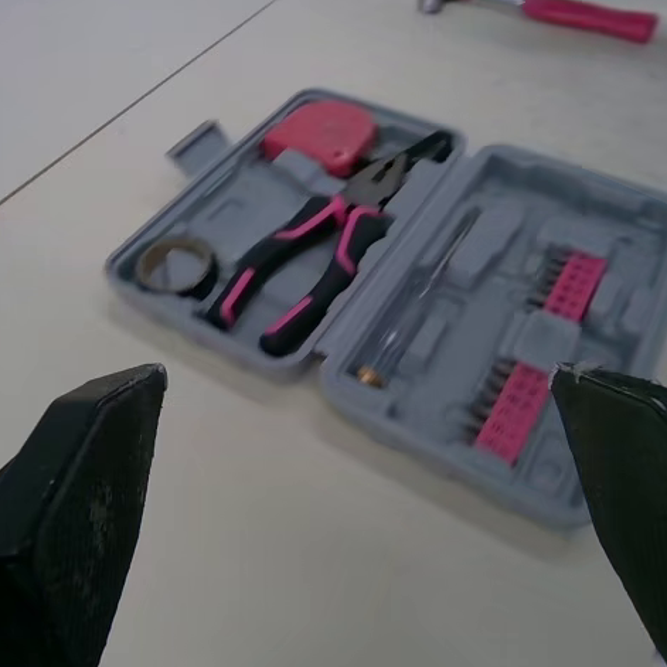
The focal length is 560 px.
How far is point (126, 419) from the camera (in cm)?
8.0
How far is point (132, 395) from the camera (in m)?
0.082
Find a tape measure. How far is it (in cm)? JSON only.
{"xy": [325, 133], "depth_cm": 33.3}
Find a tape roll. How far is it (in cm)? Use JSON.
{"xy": [180, 266], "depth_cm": 28.4}
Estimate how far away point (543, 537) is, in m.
0.203
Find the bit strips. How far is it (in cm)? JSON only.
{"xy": [510, 405], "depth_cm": 22.2}
